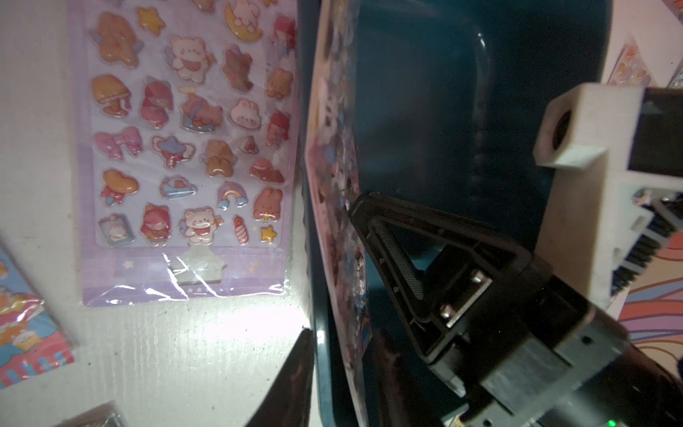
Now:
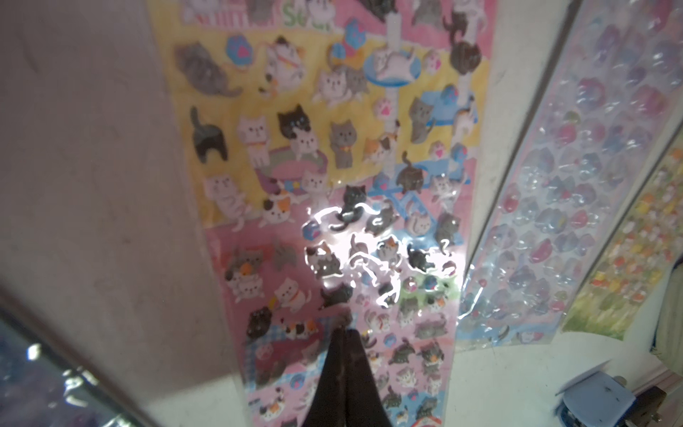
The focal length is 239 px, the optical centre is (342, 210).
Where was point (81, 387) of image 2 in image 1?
out of view
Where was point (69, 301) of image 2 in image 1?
out of view
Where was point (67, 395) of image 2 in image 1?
out of view
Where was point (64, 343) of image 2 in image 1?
out of view
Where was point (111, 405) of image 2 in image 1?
out of view
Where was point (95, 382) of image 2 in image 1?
out of view
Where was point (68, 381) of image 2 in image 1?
out of view
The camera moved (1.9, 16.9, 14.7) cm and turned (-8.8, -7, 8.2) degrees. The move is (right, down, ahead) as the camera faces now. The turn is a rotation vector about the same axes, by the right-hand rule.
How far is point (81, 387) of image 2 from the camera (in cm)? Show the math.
In image 1: out of view, so can't triangulate
Estimated depth ≈ 7.2 cm
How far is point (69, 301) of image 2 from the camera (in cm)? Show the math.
In image 1: out of view, so can't triangulate
Estimated depth ≈ 6.4 cm
